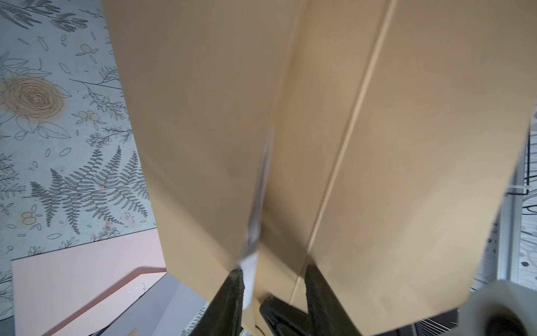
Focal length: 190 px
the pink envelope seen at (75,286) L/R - Left
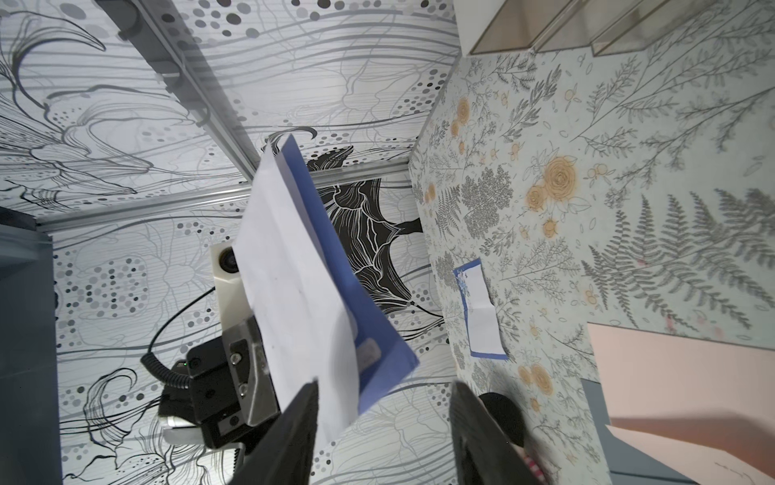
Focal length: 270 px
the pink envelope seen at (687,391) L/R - Right
